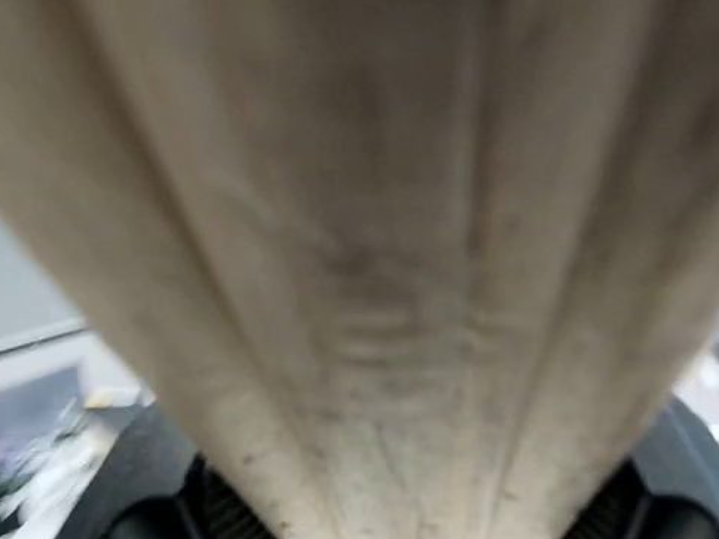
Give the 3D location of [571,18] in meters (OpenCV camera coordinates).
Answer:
(0.015, -0.018, 0.032)

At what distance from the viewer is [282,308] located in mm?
45

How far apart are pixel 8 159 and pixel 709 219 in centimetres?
6.0

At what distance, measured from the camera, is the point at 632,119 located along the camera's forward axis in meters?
0.035

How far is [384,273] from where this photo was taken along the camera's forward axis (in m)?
0.041

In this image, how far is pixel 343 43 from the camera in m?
0.033

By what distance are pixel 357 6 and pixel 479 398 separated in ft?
0.128

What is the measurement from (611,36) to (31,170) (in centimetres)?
4.8

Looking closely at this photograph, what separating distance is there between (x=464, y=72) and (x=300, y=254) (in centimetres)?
2.0

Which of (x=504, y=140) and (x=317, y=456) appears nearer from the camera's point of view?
(x=504, y=140)

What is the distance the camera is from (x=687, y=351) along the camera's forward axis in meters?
0.046

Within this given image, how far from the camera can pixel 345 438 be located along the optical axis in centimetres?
5.5

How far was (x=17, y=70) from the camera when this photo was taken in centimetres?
3.8

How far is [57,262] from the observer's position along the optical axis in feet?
0.149

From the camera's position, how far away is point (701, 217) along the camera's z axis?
0.037 metres

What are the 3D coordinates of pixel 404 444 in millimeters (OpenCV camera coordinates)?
(6, 21, 54)

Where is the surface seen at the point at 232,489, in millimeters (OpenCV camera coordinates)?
(-17, 29, 62)

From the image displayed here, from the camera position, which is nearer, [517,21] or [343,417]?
[517,21]
